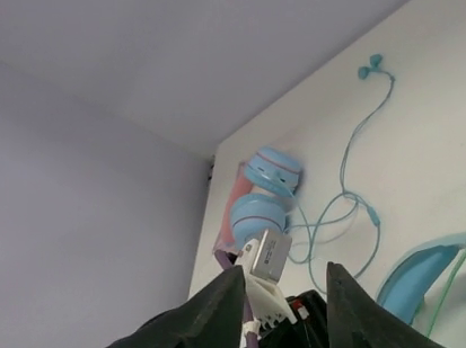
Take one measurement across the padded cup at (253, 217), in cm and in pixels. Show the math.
Actual span ≈ 7.5 cm
Edge pixels: (232, 226), (283, 206)
Span in pixels = √((283 − 232)² + (226 − 206)²) = 55 px
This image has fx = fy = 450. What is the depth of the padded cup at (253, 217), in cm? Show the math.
Distance = focal length × actual span / span in pixels = 450 × 7.5 / 55 = 61.4 cm
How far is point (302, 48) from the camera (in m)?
0.715
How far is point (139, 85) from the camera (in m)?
0.814
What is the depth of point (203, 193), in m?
0.984
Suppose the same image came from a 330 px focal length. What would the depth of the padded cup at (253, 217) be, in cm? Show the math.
Distance = focal length × actual span / span in pixels = 330 × 7.5 / 55 = 45.0 cm
